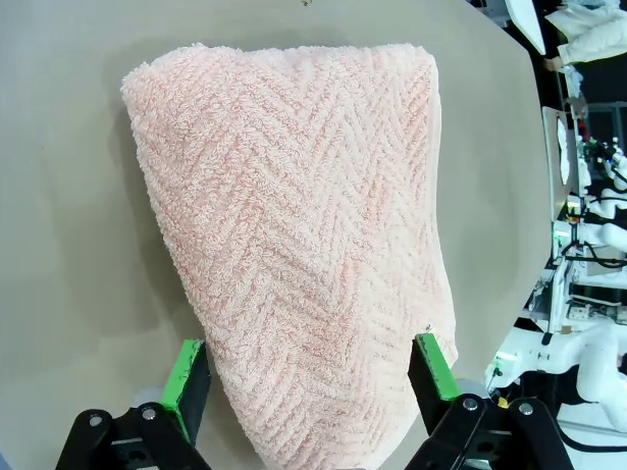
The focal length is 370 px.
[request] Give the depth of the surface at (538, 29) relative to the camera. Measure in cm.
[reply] 113.3 cm.
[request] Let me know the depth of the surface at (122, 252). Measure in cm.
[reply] 15.4 cm.
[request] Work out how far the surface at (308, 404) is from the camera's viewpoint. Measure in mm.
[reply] 172 mm.
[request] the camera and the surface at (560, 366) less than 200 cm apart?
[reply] Yes.
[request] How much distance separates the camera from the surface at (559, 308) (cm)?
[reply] 180.7 cm.
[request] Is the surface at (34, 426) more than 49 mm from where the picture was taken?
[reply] Yes.
